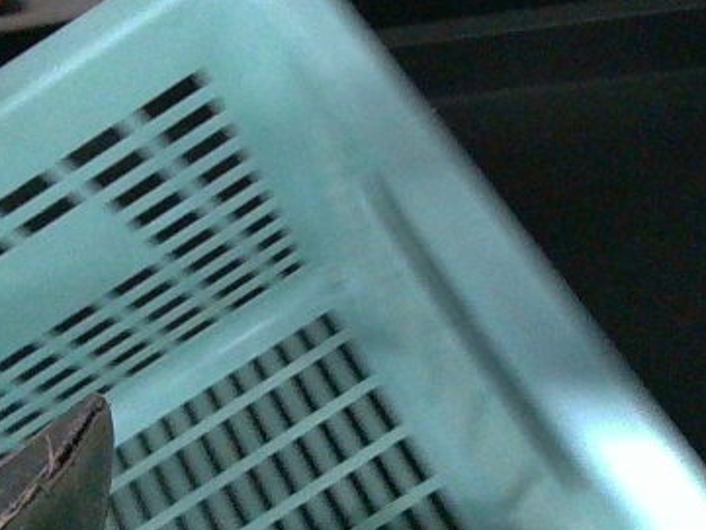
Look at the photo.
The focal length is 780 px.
(1) checking depth order, the surface at (313, 90) or the surface at (257, 165) nearer the camera? Format: JSON
Solution: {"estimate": "surface at (313, 90)"}
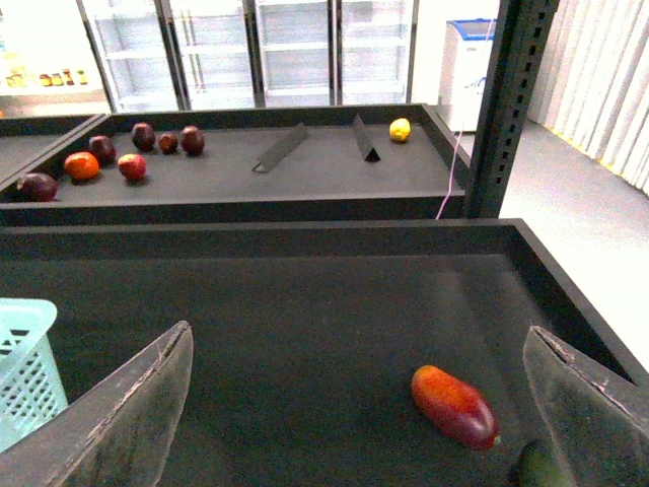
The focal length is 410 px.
(2) checking depth order, the surface at (452, 311) or the surface at (257, 372) nearer the camera? Format: JSON
Solution: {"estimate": "surface at (257, 372)"}
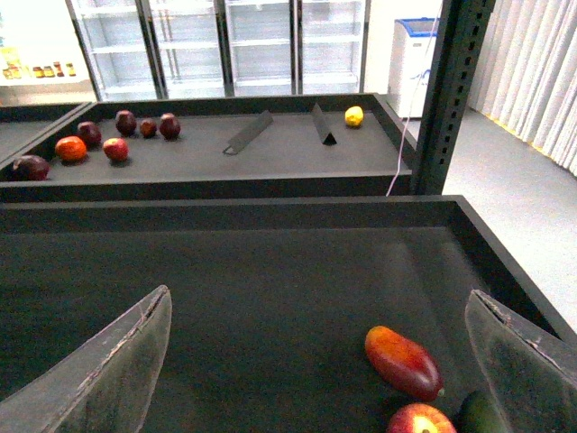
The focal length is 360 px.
(3) checking depth order, the surface at (444, 268) or the surface at (210, 391) nearer the camera? Format: JSON
Solution: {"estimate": "surface at (210, 391)"}
